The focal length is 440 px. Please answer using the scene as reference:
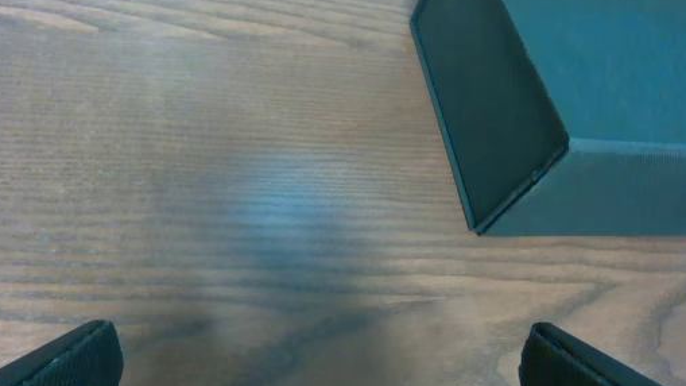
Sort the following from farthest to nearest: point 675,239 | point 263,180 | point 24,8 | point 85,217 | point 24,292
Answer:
point 675,239, point 24,8, point 263,180, point 85,217, point 24,292

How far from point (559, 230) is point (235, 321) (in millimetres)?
180

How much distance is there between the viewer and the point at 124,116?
0.229m

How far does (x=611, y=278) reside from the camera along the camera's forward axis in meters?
0.254

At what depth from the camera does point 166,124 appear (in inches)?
9.17

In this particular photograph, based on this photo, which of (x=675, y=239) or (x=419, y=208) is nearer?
(x=419, y=208)

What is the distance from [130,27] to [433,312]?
9.60 inches

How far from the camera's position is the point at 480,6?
243 mm

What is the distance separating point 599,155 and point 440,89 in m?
0.124

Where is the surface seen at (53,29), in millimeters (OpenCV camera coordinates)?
(-173, -98, 249)

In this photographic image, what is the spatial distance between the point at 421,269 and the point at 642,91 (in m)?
0.131

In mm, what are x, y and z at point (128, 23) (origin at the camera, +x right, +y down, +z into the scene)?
(-135, -107, 266)

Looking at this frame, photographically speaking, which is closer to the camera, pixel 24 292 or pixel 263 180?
pixel 24 292

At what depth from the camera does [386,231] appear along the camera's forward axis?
0.760 feet

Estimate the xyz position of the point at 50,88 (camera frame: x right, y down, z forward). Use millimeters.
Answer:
(-159, -57, 226)

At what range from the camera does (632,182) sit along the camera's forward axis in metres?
0.206

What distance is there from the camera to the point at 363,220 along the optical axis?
232mm

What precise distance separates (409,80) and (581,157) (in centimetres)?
14.3

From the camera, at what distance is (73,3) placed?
26.3 cm

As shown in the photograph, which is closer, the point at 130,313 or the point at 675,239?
the point at 130,313

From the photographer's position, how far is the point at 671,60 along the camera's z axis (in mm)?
227

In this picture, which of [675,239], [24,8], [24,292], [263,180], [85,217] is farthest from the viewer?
[675,239]

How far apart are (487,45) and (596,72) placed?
0.054 metres
